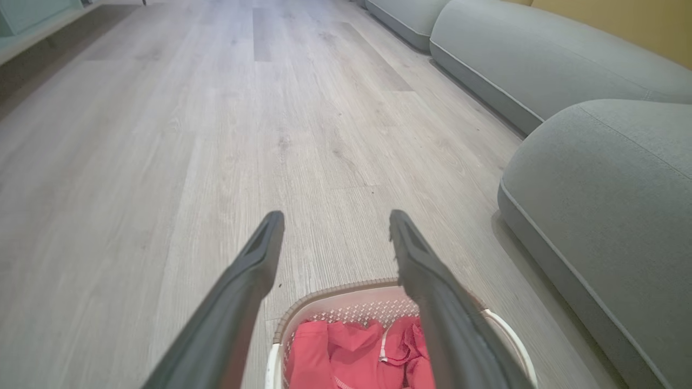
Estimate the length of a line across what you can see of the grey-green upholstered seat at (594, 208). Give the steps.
True span ≈ 46.1 cm
Endpoints: (594, 100), (594, 340)
Span in pixels = 340 - 100 = 240 px
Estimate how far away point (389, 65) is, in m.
1.54
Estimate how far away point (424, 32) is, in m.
1.67
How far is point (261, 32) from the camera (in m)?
1.70
